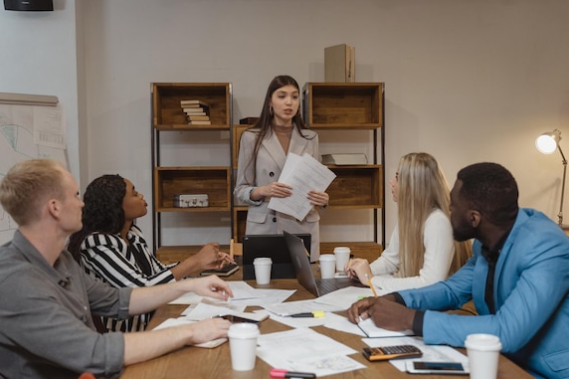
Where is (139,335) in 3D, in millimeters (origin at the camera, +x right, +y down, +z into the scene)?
(-355, 358, 1411)

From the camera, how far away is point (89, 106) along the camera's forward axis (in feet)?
15.0

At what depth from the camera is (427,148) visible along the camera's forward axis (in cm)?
476

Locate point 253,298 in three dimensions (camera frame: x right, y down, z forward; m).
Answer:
(-0.11, 0.39, 2.03)

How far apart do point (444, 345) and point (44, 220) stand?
1.06 metres

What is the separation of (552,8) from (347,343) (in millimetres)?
4302

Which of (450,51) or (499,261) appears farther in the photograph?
(450,51)

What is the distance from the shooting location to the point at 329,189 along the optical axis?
4640mm

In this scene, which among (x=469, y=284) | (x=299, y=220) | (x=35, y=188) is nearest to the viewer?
(x=35, y=188)

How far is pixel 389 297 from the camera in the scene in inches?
72.1

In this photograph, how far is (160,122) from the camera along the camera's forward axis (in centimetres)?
445

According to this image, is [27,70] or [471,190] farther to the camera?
[27,70]

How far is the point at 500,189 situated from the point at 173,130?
11.0 ft

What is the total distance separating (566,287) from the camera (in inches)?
57.5

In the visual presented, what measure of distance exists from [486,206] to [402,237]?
0.75 meters

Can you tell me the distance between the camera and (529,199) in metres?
4.80

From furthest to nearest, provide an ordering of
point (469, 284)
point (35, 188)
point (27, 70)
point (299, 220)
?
1. point (27, 70)
2. point (299, 220)
3. point (469, 284)
4. point (35, 188)

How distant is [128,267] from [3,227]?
1923 mm

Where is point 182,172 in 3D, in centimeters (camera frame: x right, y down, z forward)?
(-80, -13, 450)

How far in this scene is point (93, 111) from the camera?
4562 mm

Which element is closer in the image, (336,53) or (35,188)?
(35,188)

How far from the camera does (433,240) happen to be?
2155 mm

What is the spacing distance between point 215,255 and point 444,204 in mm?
989
